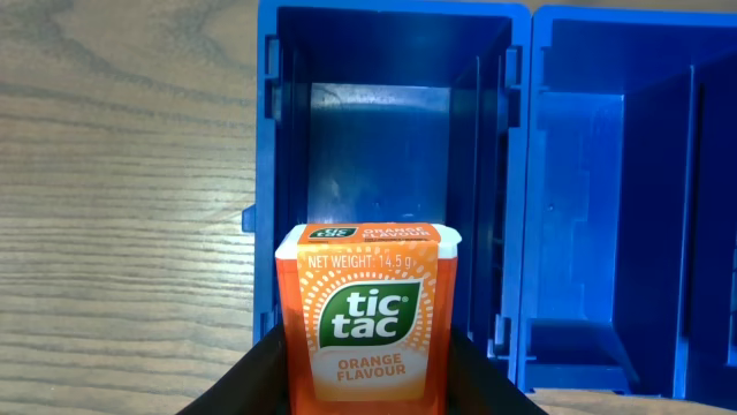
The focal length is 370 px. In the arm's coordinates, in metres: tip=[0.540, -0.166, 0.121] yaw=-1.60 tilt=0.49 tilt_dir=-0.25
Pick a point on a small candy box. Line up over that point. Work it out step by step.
Small candy box: at (371, 317)
Where the gripper would land: (361, 346)
Gap right in the image ≈ 0.001 m
Gap up in the image ≈ 0.013 m
Image right, in the arm's axes = (cos(yaw), sin(yaw)) = (cos(-1.60), sin(-1.60)) = (-0.029, -1.000)
Image up, in the arm's axes = (-sin(yaw), cos(yaw)) = (1.000, -0.029)
Move = gap right × image right + gap up × image up = 0.001 × (-0.029, -1.000) + 0.013 × (1.000, -0.029) = (0.013, -0.001) m
Goal = tip + move = (0.540, -0.166) + (0.013, -0.001) = (0.553, -0.167) m
Length of the move = √(0.013² + (-0.001)²) = 0.013 m
Lined up before the move (within 0.02 m)? 0.013 < 0.02, so yes
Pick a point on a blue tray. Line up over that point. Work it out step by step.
Blue tray: at (267, 173)
Where the gripper would land: (361, 346)
Gap right in the image ≈ -0.032 m
Gap up in the image ≈ 0.048 m
Image right, in the arm's axes = (cos(yaw), sin(yaw)) = (cos(-1.60), sin(-1.60)) = (-0.029, -1.000)
Image up, in the arm's axes = (-sin(yaw), cos(yaw)) = (1.000, -0.029)
Move = gap right × image right + gap up × image up = -0.032 × (-0.029, -1.000) + 0.048 × (1.000, -0.029) = (0.049, 0.031) m
Goal = tip + move = (0.540, -0.166) + (0.049, 0.031) = (0.589, -0.135) m
Length of the move = √(0.049² + 0.031²) = 0.058 m
Lined up before the move (within 0.02 m)? 0.058 ≥ 0.02, so no
